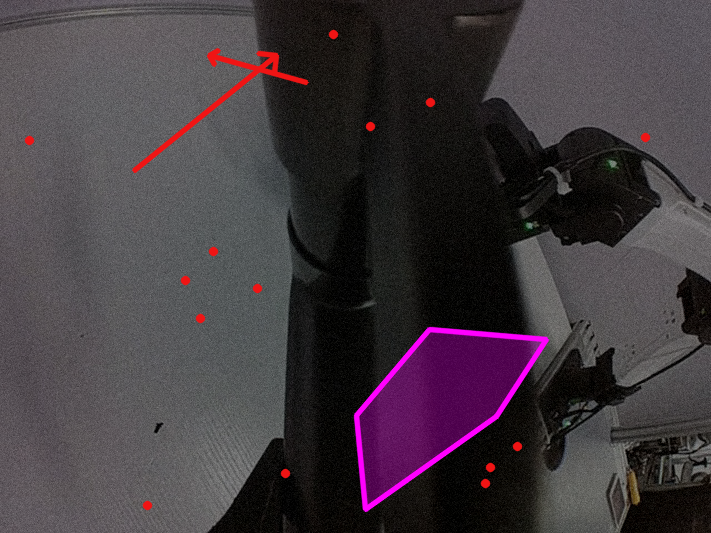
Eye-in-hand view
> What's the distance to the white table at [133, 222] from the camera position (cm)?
~30.5 cm
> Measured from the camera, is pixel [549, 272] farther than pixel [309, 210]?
yep
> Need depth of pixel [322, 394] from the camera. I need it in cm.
~7.7 cm
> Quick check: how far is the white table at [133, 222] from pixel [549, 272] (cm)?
~73.6 cm
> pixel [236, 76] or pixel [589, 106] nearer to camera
pixel [236, 76]
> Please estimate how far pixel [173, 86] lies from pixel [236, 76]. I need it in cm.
~8.5 cm
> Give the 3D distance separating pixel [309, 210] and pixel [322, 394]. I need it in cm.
~3.9 cm
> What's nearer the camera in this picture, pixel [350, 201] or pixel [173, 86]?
pixel [350, 201]
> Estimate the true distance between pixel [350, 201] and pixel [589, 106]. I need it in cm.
~76.2 cm
